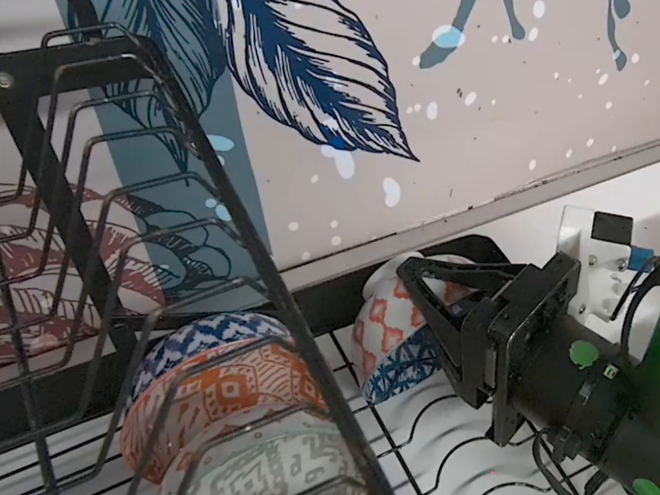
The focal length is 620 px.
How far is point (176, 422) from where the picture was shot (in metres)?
0.337

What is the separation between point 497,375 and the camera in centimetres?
29.9

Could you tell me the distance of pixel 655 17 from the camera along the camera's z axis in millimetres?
570

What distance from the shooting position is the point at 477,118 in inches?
22.30

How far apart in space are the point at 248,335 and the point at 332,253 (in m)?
0.240

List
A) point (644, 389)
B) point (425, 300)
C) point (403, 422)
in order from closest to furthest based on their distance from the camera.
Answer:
point (644, 389)
point (425, 300)
point (403, 422)

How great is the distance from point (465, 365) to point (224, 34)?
0.259 meters

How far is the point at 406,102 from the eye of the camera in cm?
52.8

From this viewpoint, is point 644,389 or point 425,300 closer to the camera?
point 644,389

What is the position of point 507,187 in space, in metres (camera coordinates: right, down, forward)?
(0.186, -0.059, 0.633)

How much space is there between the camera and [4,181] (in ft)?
1.484

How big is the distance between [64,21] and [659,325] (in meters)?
0.357

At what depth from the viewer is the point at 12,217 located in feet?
1.532

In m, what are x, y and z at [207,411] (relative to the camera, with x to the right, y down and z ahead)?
(-0.058, 0.079, 0.335)

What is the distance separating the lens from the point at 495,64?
1.769ft

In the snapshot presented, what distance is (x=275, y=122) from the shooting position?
0.498 meters

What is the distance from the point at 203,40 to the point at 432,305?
0.727ft

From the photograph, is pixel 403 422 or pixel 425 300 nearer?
pixel 425 300

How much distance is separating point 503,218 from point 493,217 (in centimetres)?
1.0

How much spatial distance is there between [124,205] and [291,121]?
12.7cm

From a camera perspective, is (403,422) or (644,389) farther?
(403,422)

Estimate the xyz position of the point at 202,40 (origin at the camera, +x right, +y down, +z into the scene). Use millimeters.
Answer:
(-71, -119, 445)

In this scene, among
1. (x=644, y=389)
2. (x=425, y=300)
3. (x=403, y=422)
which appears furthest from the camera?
(x=403, y=422)
